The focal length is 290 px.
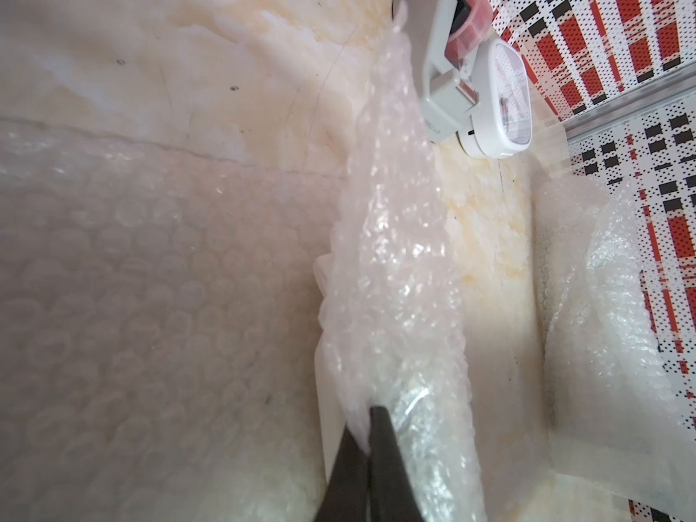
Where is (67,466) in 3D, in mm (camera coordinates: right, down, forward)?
(-80, 55, 89)

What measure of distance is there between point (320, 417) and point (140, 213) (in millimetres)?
107

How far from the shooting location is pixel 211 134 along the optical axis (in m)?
0.13

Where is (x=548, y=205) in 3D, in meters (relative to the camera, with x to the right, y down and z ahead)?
(0.250, -0.065, 0.350)

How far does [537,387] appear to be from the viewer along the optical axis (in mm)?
295

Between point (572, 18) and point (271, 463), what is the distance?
65.0cm

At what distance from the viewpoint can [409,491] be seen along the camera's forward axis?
6.2cm

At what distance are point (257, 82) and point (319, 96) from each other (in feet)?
0.12

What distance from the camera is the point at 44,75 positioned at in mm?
99

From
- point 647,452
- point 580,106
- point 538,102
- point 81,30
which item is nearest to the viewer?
point 81,30

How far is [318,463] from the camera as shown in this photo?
135 millimetres

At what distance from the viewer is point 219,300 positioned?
120 millimetres

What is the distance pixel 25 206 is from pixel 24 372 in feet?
0.15

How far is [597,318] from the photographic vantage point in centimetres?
27.3

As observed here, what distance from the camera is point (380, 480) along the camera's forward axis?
0.211 feet

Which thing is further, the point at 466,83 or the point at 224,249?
the point at 466,83

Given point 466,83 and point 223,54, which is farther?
point 466,83
